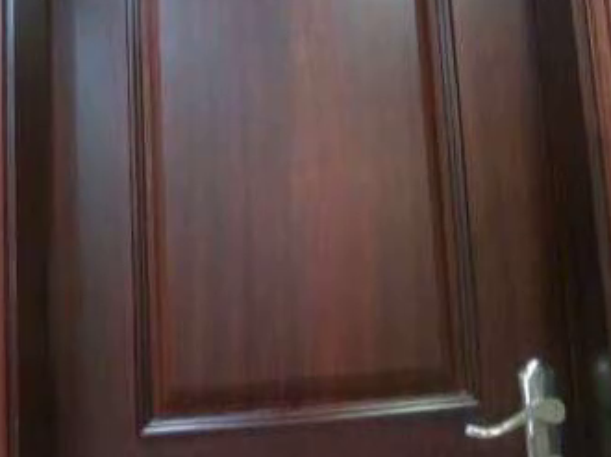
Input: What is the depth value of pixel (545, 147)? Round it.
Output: Approximately 82cm.
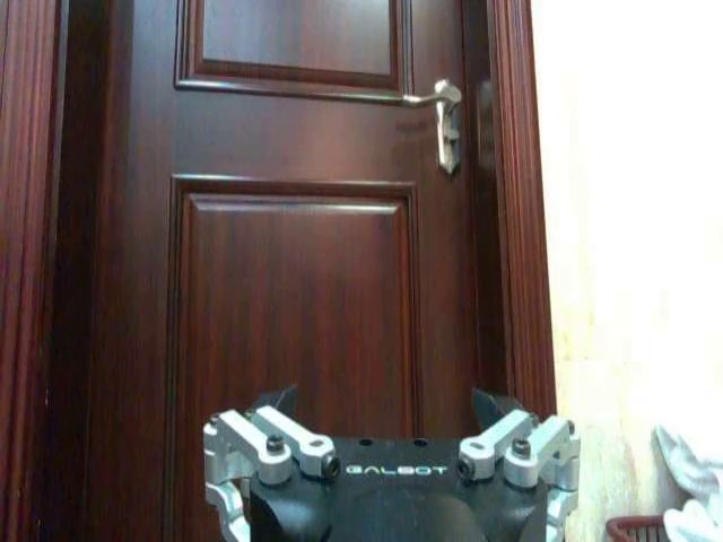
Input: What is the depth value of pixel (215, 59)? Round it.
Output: Approximately 67cm.
